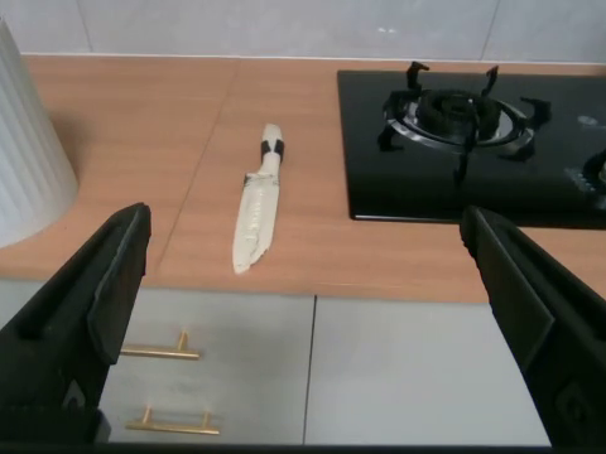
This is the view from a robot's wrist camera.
Q: does the surface at 172,281 sit further than 8.4in away from the lens
True or false?
A: true
Q: Guess how far the surface at 57,202 is from the lens. I need it in inches.
A: I'd say 17.4in.
Q: Between the surface at 265,228 and the surface at 311,78, which is further from where the shot was taken?
A: The surface at 311,78, it's more distant.
